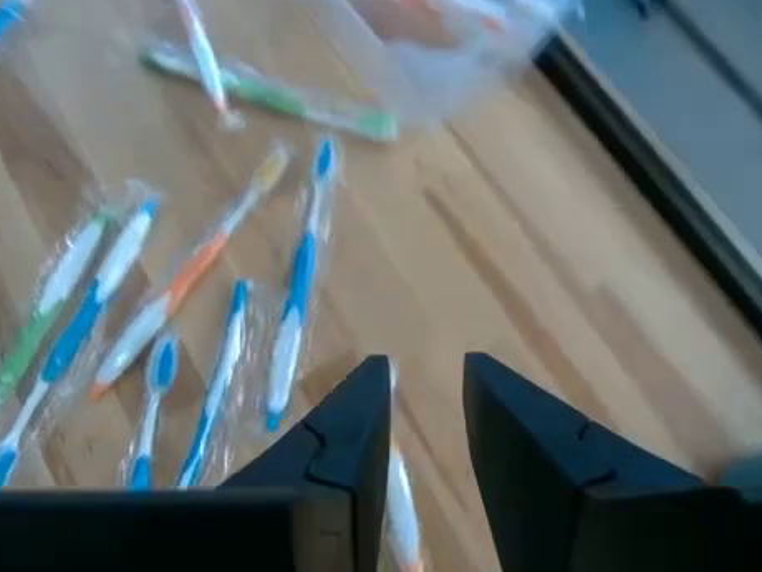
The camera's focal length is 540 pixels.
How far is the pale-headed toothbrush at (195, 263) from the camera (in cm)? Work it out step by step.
Actual size: about 18.8 cm
Opposite edges: (89, 395), (289, 147)
Size in the image = sqrt((289 - 89)^2 + (395 - 147)^2) = 319 px
Distance from the camera = focal length * actual size / size in the image = 540 * 18.8 / 319 = 31.8 cm
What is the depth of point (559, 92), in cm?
40.0
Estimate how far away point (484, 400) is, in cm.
8.7
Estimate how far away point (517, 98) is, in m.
0.39
